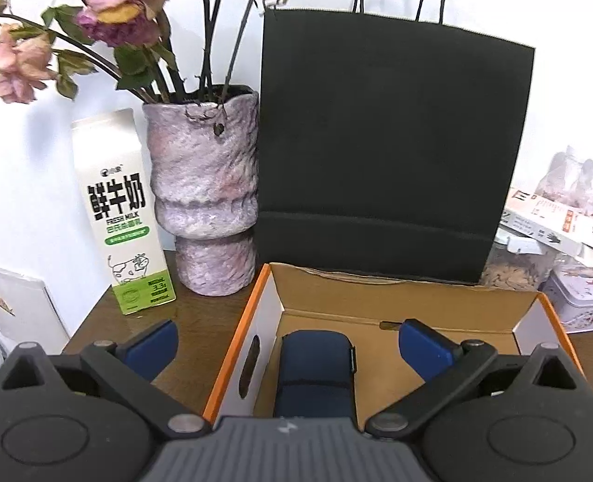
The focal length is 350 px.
* **true distance the open cardboard box seen at (411, 301) to the milk carton seen at (123, 215):** 32.0 centimetres
* **true distance the tall black paper bag seen at (388, 145) to the point at (204, 298):** 28.0 centimetres
* **true distance the dark navy pouch seen at (316, 368) to the point at (118, 222):** 24.4 centimetres
* **true distance the point at (21, 98) to the point at (19, 117):** 36.7 centimetres
* **true distance the point at (299, 321) to the point at (442, 261):** 17.2 centimetres
